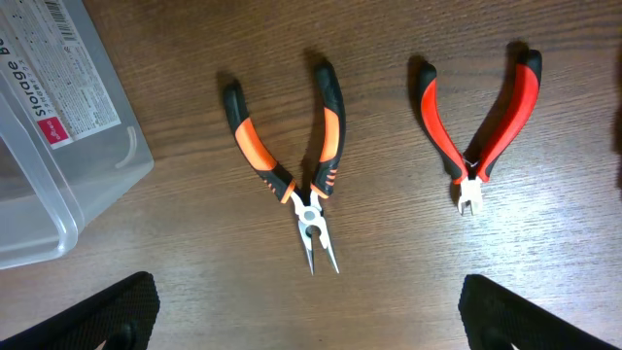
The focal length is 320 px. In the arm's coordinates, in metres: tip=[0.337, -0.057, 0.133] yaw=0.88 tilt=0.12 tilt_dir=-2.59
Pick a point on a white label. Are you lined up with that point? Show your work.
White label: at (44, 39)
Spot straight below the gripper: (330, 154)
Offset right in the image ≈ -0.157 m
Offset up in the image ≈ 0.072 m
Image right, in the arm's axes = (cos(yaw), sin(yaw)) = (cos(0.88), sin(0.88)) = (0.637, 0.771)
Image up, in the arm's axes = (-sin(yaw), cos(yaw)) = (-0.771, 0.637)
Move = offset right × image right + offset up × image up = -0.157 × (0.637, 0.771) + 0.072 × (-0.771, 0.637) = (-0.156, -0.075) m
Goal = tip + move = (0.337, -0.057) + (-0.156, -0.075) = (0.181, -0.132) m
Distance to move = √((-0.156)² + (-0.075)²) = 0.173 m
Lined up (within 0.02 m)? 0.173 ≥ 0.02, so no
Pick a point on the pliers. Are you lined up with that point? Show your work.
Pliers: at (270, 170)
Spot straight below the gripper: (330, 154)
Offset right in the image ≈ -0.042 m
Offset up in the image ≈ -0.014 m
Image right, in the arm's axes = (cos(yaw), sin(yaw)) = (cos(0.88), sin(0.88)) = (0.637, 0.771)
Image up, in the arm's axes = (-sin(yaw), cos(yaw)) = (-0.771, 0.637)
Move = offset right × image right + offset up × image up = -0.042 × (0.637, 0.771) + (-0.014) × (-0.771, 0.637) = (-0.016, -0.041) m
Goal = tip + move = (0.337, -0.057) + (-0.016, -0.041) = (0.321, -0.098) m
Distance to move = √((-0.016)² + (-0.041)²) = 0.044 m
Lined up (within 0.02 m)? 0.044 ≥ 0.02, so no
